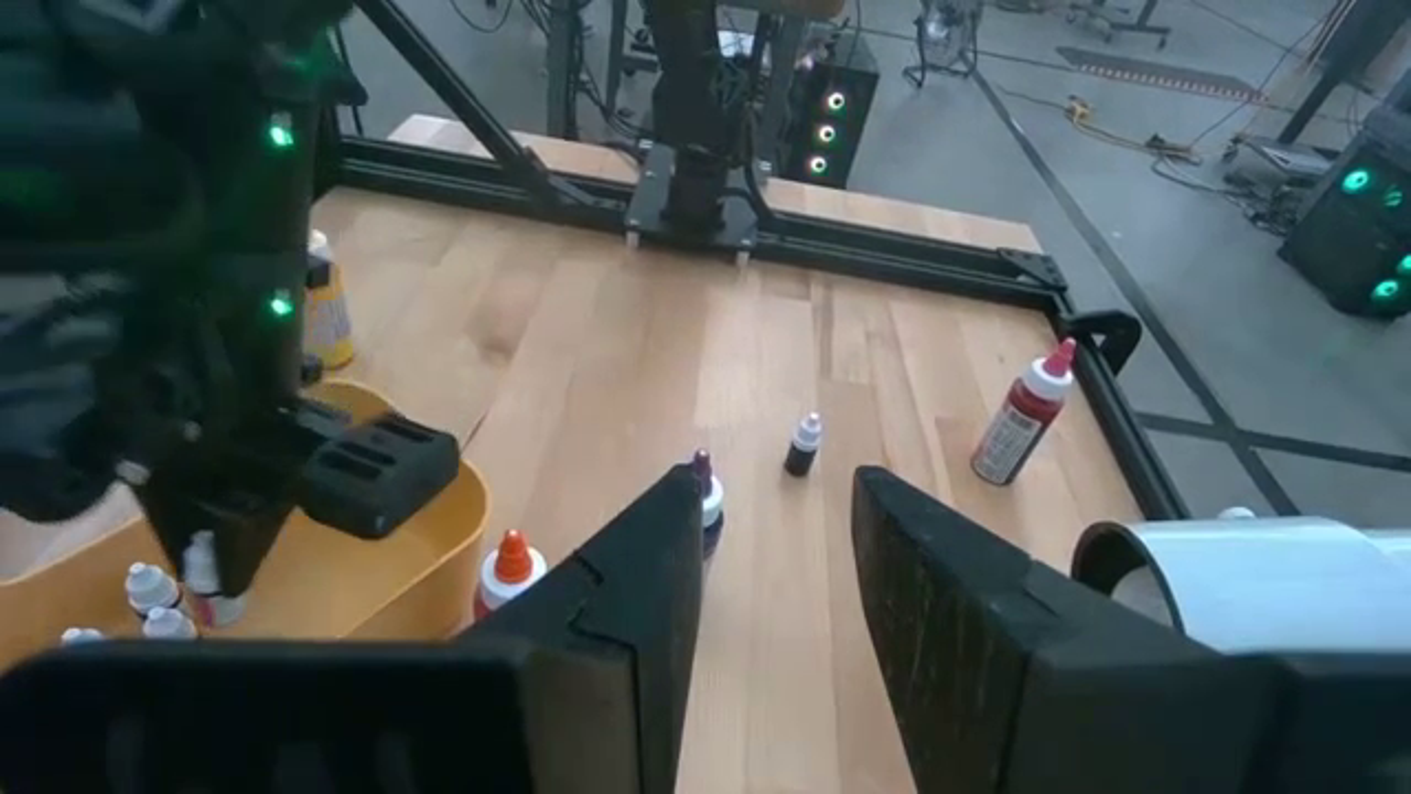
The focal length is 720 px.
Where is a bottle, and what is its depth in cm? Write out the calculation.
Location: (1041, 387)
Endpoints: (988, 482), (1070, 338)
Size in the image = sqrt((1070 - 988)**2 + (482 - 338)**2) = 166 px
Real size ~ 11.7 cm
Depth = focal length * real size / size in the image = 720 * 11.7 / 166 = 50.7 cm
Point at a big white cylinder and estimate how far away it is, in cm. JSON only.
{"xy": [1257, 583], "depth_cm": 29.3}
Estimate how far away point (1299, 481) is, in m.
1.943
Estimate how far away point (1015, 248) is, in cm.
79.9
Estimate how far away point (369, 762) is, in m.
0.036
